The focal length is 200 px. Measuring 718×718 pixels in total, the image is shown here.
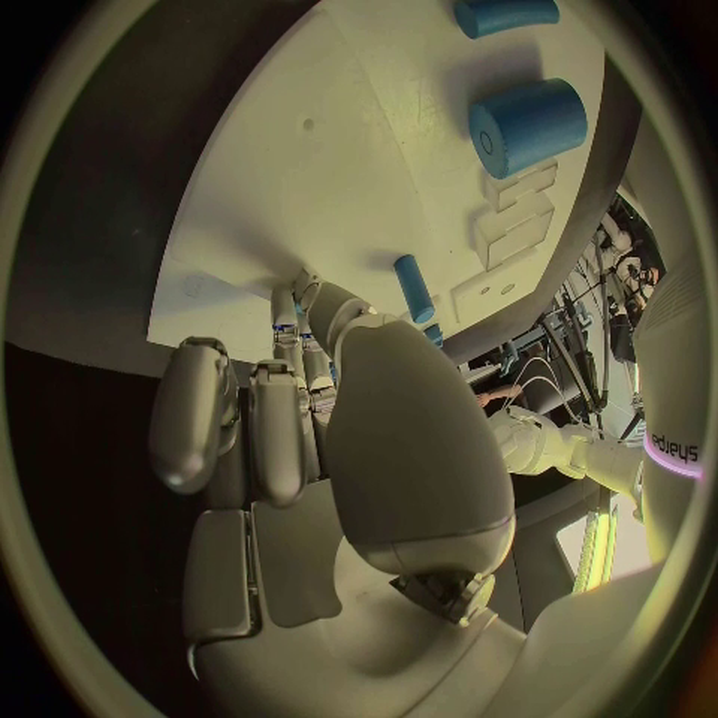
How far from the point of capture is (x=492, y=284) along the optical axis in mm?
205

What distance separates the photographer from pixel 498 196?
0.314 ft

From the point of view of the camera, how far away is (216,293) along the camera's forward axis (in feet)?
0.423

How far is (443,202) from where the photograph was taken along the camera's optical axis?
0.111 m

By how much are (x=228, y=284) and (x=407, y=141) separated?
135 mm

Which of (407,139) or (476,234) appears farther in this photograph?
(476,234)

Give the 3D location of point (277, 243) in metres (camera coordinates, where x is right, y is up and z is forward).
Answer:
(-0.043, 0.052, 0.103)

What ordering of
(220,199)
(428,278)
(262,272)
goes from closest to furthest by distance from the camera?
(220,199), (262,272), (428,278)

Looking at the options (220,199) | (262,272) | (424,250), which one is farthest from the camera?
(424,250)

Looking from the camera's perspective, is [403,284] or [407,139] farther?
[403,284]

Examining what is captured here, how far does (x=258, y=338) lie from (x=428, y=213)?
176mm

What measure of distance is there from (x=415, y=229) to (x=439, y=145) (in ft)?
0.161

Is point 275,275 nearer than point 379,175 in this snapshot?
No

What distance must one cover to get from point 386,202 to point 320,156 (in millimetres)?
44

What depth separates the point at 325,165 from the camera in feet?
0.255

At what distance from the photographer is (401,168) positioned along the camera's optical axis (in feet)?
0.286

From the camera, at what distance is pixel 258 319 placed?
6.61 inches

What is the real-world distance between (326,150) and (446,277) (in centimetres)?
15.6

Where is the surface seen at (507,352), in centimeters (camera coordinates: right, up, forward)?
(110.9, 3.3, 120.2)

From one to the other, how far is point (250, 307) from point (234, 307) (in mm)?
14

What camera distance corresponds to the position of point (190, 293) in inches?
4.74

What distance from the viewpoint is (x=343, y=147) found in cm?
7.3

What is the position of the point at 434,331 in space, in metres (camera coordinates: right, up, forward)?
(0.110, 0.029, 0.260)
